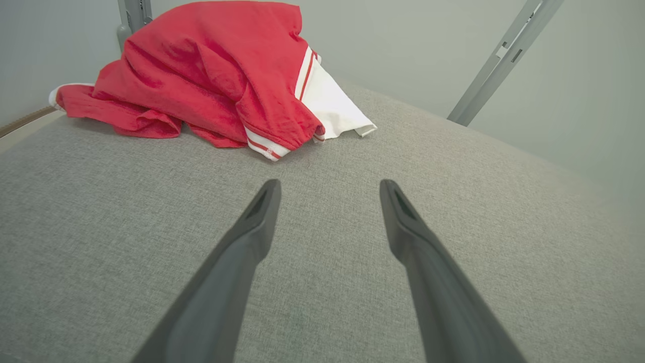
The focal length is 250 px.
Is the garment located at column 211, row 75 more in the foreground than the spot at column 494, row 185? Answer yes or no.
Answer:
Yes.
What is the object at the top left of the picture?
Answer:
It is a crumpled red cloth item with white striped trim, which looks like a garment.
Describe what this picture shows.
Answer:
Two dark gripper fingers reach over a grey textured surface, with a crumpled piece of red and white fabric lying near a pale wall or panel at the back.
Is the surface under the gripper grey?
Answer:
Yes, the surface is grey.
